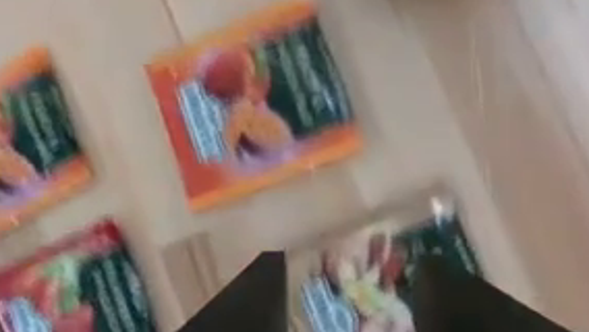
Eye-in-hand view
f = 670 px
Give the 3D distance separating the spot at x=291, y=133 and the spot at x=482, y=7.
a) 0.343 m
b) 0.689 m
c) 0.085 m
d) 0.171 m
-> c
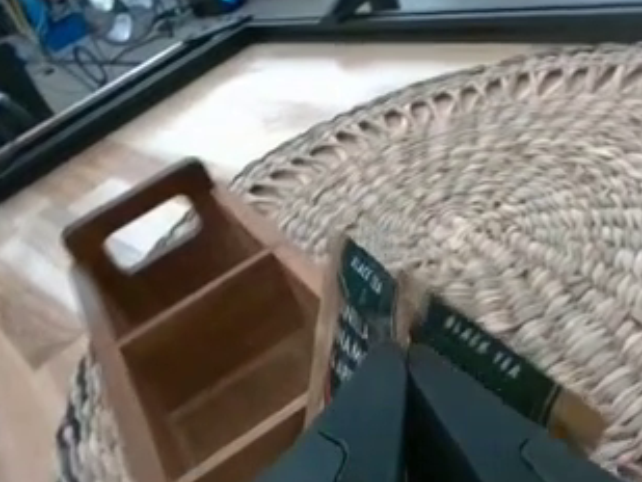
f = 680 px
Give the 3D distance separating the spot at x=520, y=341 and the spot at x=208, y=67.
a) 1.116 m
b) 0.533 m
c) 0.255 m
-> b
